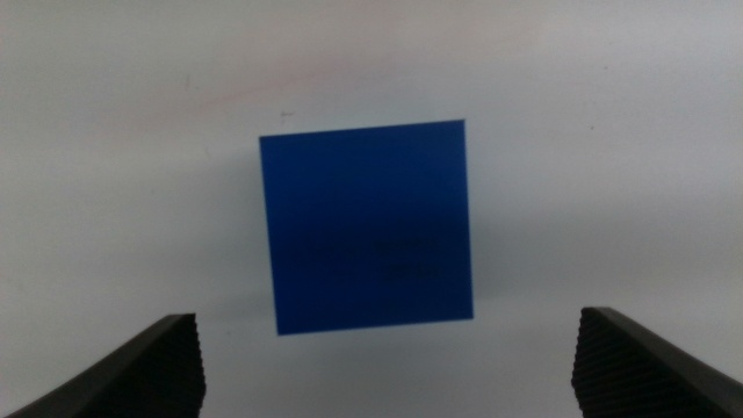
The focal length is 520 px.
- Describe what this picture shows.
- A dark blue square sits on a pale, slightly marked surface, with two black gripper fingertips showing at the bottom corners.
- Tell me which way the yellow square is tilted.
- The square is blue, not yellow.
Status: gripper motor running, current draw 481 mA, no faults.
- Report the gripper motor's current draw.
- 481 mA
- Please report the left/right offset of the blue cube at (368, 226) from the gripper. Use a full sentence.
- For the fingers to line up with the blue cube at (368, 226), the hand should shift 0.006 m left.
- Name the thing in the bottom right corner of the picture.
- A black gripper finger
